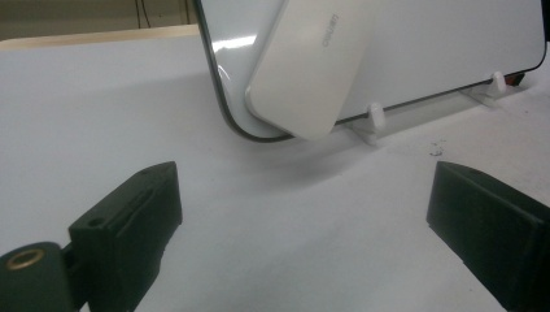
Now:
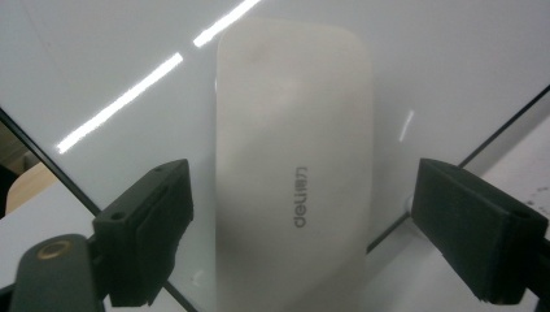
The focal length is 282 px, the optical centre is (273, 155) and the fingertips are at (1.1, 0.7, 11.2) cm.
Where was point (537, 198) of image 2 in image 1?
[439, 144]
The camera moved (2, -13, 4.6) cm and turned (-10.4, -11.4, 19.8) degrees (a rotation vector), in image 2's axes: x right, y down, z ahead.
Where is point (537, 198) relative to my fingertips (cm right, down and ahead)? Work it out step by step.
Match in image 1: (439, 144)
Lens distortion: small
Without the rotation = (439, 144) rotated by (10.4, 11.4, -19.8) degrees = (508, 8)
Shift in y = 8 - 198 = -190 px
Pixels from centre = 8 - 155 = -147 px
Depth = (focal length * move down - pixels from centre * move ahead) / shift = (282 * (-13) - (-147) * 4.6) / (-190) = (-3666 - (-676.2)) / (-190) = -2989.8 / (-190) = 15.7 cm
Right of the camera ≈ 14.9 cm
Down from the camera ≈ 2.4 cm
Offset = (right, down, depth) - fingertips = (14.9, 2.4, 15.7) - (1.1, 0.7, 11.2) = (13.8, 1.7, 4.5) cm
Between the fingers? no
